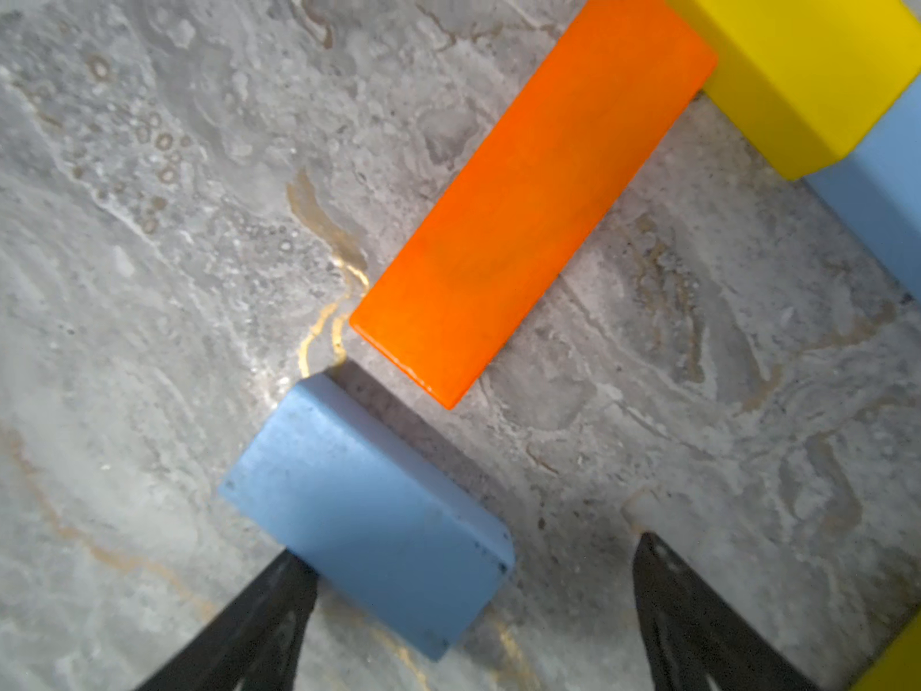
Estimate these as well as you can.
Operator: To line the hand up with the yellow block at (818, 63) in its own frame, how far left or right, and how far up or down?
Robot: Right by 6.9 cm, up by 10.0 cm
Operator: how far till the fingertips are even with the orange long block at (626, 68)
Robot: 3.4 cm
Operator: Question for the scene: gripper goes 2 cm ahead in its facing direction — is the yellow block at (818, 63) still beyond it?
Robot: Yes
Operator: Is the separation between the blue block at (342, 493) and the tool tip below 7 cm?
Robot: Yes
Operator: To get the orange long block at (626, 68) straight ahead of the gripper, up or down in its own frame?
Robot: Up
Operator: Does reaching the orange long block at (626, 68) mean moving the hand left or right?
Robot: Right
